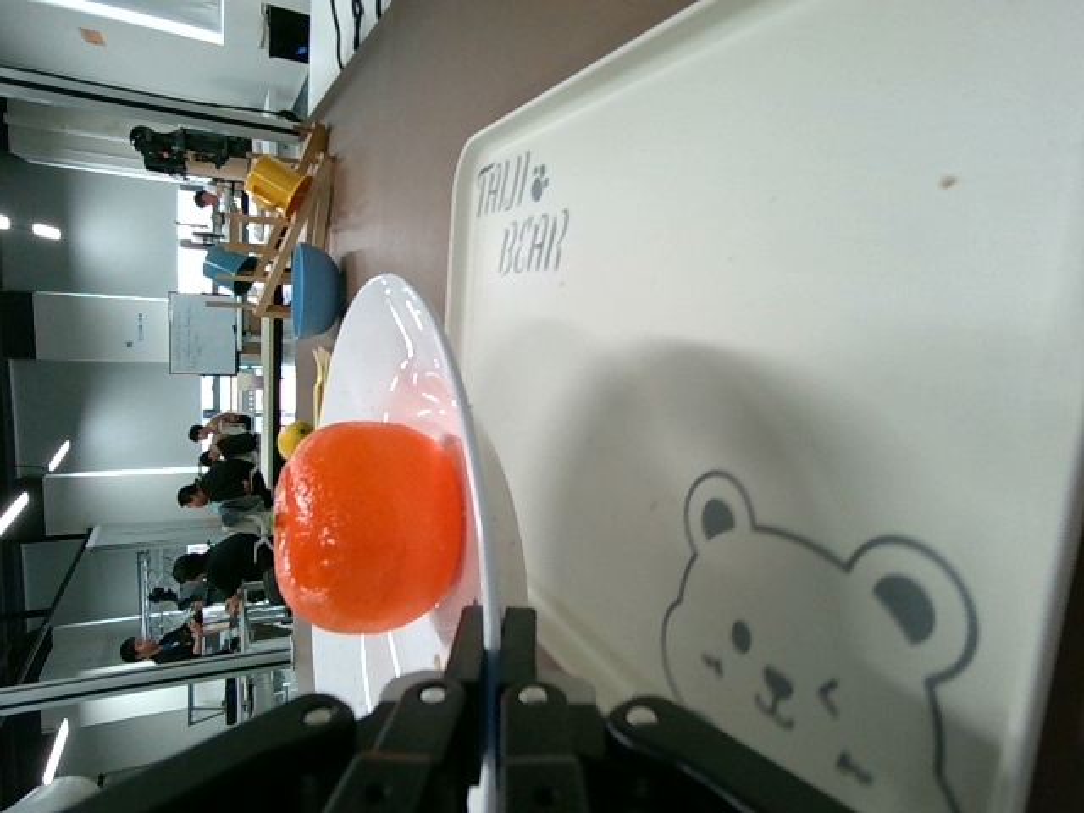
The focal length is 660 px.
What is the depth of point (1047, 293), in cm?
12.7
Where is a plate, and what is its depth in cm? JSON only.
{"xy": [393, 373], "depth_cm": 25.4}
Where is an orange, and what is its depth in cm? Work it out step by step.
Position in the image: (366, 492)
Endpoints: (369, 422), (369, 632)
Size in pixels = 632 - 422 = 210 px
True size ≈ 6.6 cm
Distance = focal length · true size / size in pixels = 660 · 6.6 / 210 = 20.7 cm
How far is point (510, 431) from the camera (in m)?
0.355
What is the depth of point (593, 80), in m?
0.278
